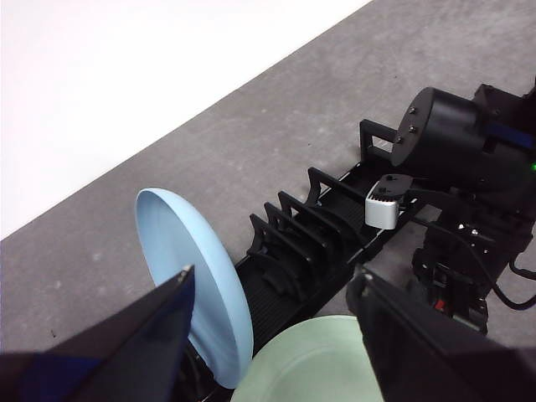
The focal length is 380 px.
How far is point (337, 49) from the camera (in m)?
0.866
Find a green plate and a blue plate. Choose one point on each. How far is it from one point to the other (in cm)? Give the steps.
Green plate: pixel (315, 360), depth ≈ 39.1 cm
Blue plate: pixel (177, 238), depth ≈ 40.8 cm
Offset across the image ≈ 19.1 cm
Depth offset = 40.8 - 39.1 = 1.7 cm
Total distance = √(offset across the image² + depth offset²) = √(19.1² + 1.7²) = 19.2 cm
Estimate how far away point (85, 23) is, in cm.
63.1
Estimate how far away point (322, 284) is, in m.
0.423
